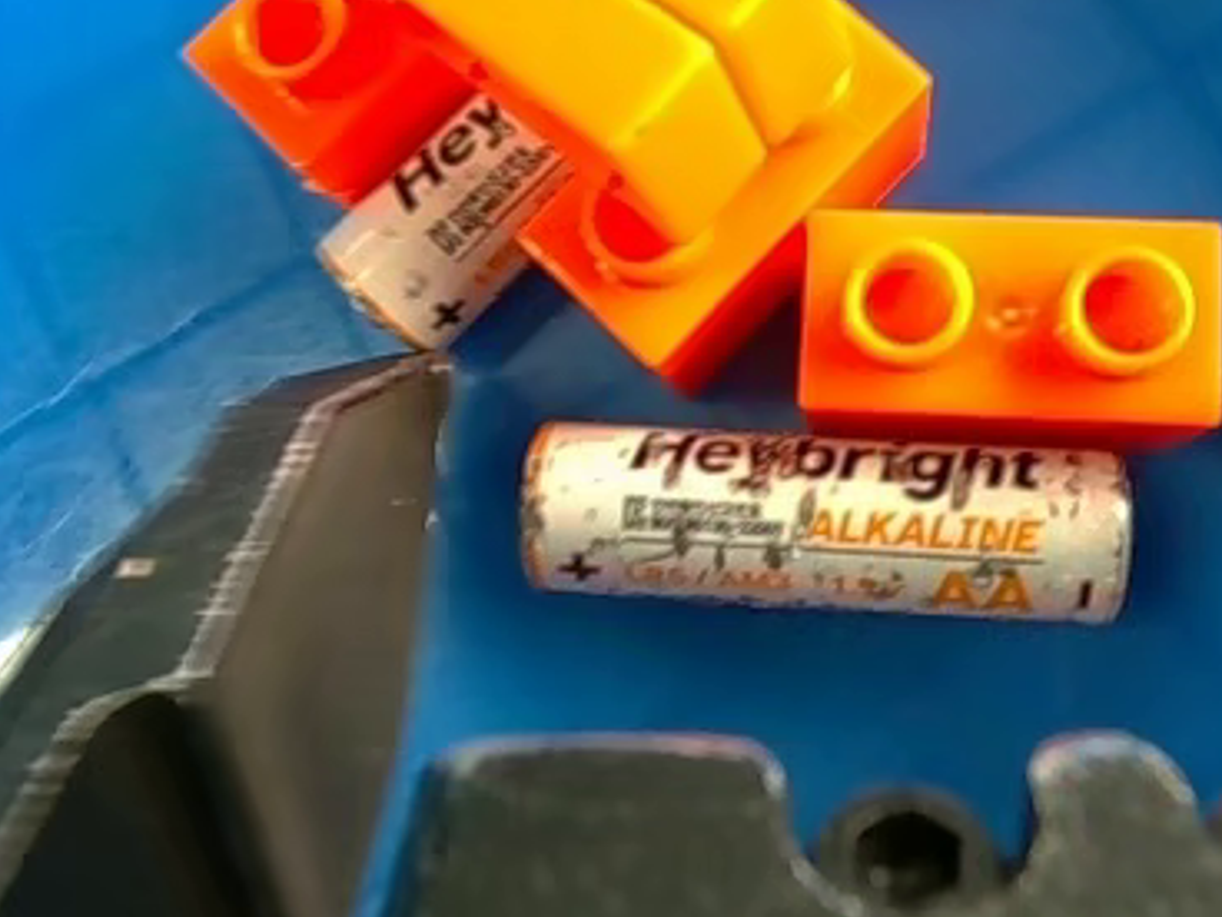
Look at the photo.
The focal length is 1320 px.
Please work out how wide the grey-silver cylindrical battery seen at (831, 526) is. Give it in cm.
1.3 centimetres.

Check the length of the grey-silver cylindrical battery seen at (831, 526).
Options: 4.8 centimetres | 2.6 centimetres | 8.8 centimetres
4.8 centimetres

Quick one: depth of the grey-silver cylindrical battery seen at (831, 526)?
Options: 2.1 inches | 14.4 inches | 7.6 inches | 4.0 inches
4.0 inches

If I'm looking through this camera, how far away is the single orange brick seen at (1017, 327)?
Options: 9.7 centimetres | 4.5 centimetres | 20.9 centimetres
9.7 centimetres

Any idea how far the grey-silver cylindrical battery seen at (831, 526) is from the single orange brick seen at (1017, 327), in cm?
2.1 centimetres.

